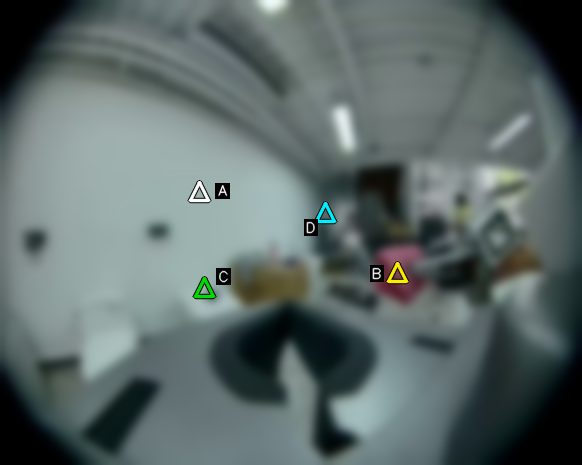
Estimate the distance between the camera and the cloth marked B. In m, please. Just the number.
0.21

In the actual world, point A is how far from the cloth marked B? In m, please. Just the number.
1.67

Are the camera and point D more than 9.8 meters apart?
no

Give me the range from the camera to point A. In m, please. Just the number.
1.29

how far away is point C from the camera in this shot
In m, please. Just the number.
1.18

